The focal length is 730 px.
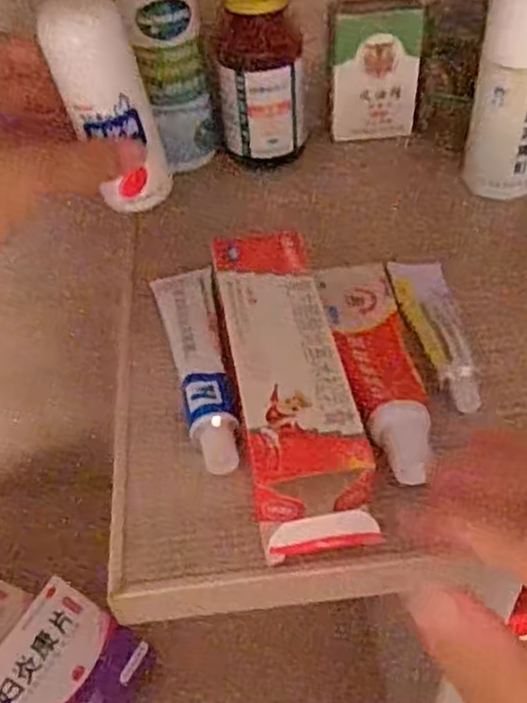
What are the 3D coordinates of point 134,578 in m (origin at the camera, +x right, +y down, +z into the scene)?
(-0.042, 0.075, 0.235)

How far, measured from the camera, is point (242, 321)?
0.950 ft

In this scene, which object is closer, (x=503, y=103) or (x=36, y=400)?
(x=503, y=103)

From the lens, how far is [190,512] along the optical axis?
0.826 ft

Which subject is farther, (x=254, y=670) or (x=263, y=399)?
(x=254, y=670)

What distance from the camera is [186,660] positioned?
0.52 metres

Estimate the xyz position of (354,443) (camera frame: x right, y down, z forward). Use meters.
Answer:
(0.031, 0.031, 0.243)

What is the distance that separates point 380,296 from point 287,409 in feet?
0.32

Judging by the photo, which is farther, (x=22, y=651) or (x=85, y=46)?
(x=22, y=651)

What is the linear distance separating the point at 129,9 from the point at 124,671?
16.27 inches

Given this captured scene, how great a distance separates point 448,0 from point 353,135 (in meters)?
0.08

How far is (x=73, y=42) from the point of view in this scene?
0.30 m

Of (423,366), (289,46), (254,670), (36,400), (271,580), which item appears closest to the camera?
(271,580)

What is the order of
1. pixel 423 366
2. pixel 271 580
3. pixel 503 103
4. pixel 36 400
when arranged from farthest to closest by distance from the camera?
pixel 36 400
pixel 503 103
pixel 423 366
pixel 271 580

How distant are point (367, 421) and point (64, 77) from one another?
18.9 cm

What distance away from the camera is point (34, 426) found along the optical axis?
63.0 cm

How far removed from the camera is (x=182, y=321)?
0.31m

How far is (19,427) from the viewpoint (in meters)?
0.62

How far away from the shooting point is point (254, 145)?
15.95 inches

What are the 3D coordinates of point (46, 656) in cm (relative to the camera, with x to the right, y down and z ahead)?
(-14.6, 20.5, 47.9)

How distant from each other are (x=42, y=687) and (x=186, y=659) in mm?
102

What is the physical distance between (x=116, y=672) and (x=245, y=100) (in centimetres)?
38.2

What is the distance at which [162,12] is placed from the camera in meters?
0.36
